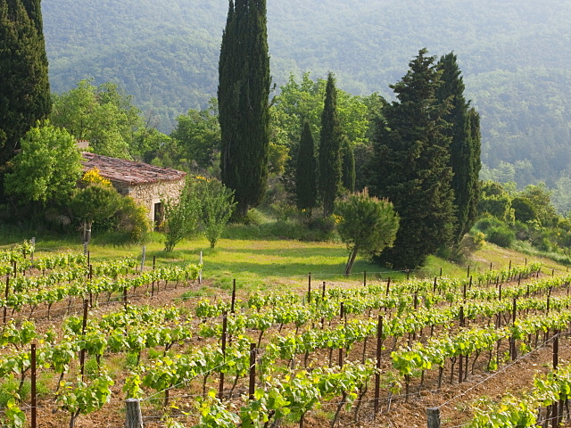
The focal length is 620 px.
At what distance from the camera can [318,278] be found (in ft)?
73.4

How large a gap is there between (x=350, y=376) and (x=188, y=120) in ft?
148

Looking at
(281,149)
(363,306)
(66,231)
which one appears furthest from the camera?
(281,149)

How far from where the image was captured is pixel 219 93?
33448 millimetres

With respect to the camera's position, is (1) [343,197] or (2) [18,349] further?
(1) [343,197]

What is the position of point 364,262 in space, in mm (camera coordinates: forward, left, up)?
(27309, -3408, -2094)

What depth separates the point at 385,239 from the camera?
76.9 feet

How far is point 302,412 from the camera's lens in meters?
7.37

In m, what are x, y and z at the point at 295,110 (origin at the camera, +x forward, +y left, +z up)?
(50.99, -0.83, 8.55)

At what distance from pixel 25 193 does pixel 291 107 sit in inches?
1198

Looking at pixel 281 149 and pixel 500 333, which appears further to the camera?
pixel 281 149

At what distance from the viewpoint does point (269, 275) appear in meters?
21.9

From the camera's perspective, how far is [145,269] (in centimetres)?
1939

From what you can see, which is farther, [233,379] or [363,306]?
[363,306]

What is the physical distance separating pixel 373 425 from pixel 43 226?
62.8 ft

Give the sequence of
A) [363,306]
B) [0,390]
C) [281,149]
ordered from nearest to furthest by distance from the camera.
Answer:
1. [0,390]
2. [363,306]
3. [281,149]

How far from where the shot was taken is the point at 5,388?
810cm

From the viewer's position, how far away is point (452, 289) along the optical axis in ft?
65.2

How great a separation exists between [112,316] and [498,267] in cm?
2397

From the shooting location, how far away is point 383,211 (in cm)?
2309

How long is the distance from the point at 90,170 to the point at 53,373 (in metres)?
17.1

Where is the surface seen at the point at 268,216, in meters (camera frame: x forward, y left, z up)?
(36.59, 1.03, -0.12)

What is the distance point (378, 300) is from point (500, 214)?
32476mm
